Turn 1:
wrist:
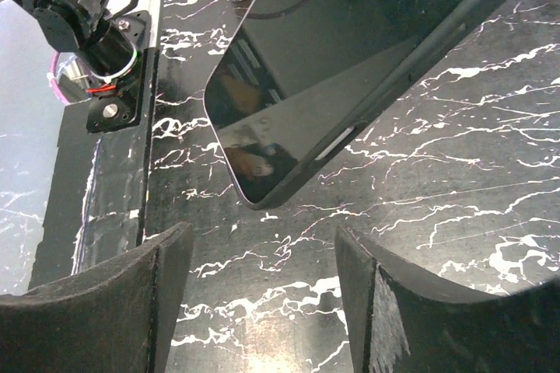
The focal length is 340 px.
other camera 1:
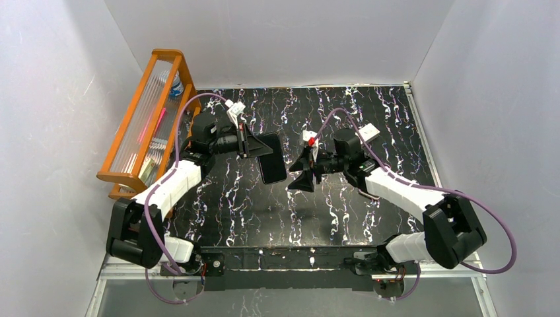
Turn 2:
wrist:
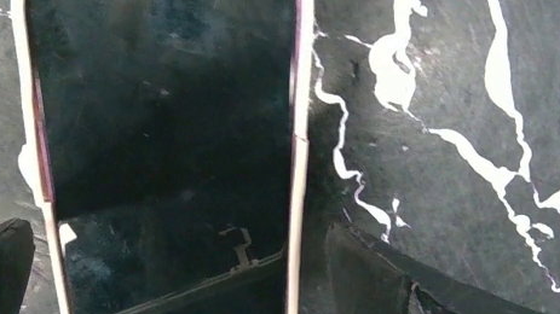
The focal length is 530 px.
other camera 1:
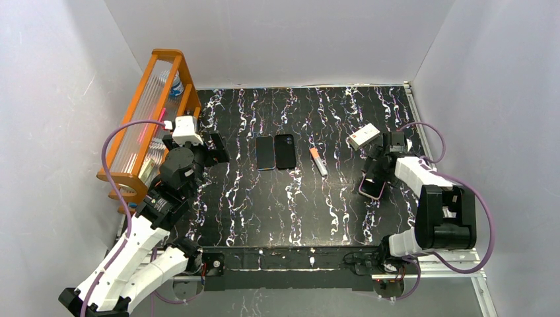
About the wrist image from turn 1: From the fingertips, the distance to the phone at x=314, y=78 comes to 68 millimetres.
